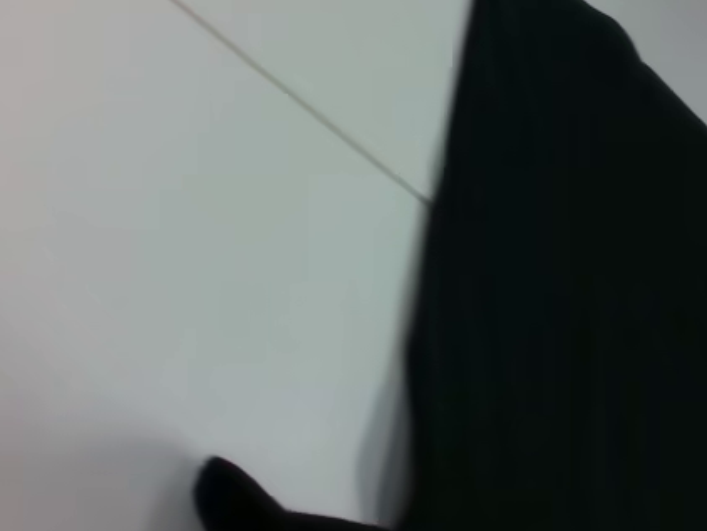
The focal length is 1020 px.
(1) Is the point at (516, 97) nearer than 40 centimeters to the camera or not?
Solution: No
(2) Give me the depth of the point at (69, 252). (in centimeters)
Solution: ~28.9 centimeters
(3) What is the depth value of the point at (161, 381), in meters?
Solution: ~0.291 meters
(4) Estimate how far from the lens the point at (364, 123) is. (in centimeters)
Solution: ~41.9 centimeters
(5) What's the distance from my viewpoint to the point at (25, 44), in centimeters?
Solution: ~31.2 centimeters
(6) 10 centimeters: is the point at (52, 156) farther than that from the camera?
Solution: Yes
